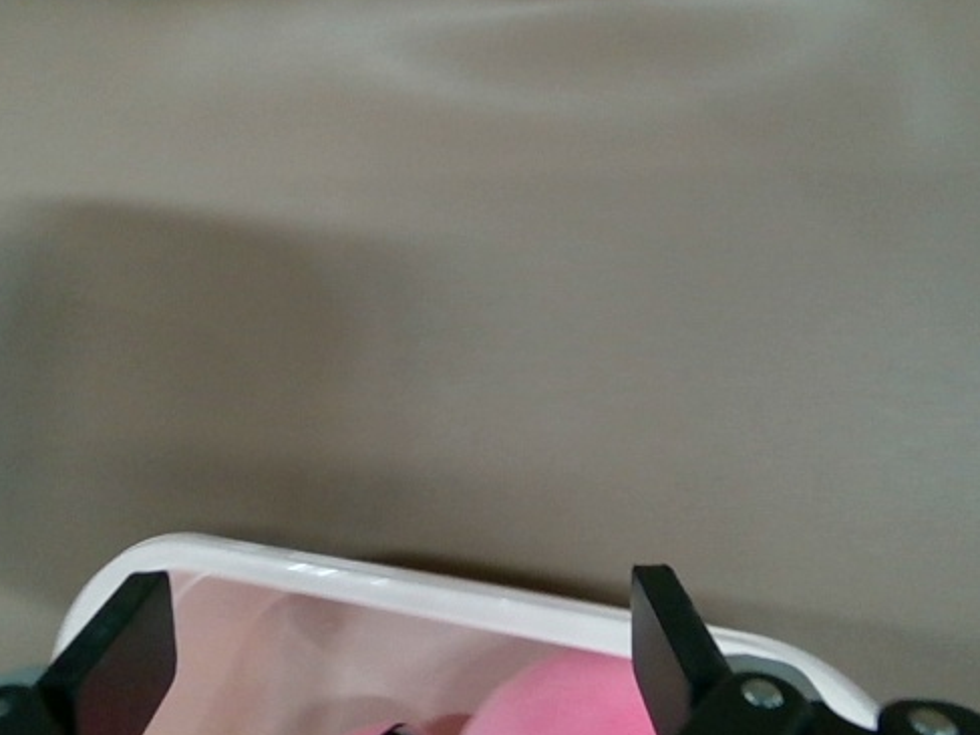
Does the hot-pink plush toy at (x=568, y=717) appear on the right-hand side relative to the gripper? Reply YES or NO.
YES
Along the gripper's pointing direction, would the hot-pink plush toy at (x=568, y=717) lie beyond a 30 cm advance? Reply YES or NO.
NO
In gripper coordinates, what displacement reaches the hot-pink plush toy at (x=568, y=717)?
right by 5.7 cm, then down by 12.3 cm, then forward by 13.0 cm
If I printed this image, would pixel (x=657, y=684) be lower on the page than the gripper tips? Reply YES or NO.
YES
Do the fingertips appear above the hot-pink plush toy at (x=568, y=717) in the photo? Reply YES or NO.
YES
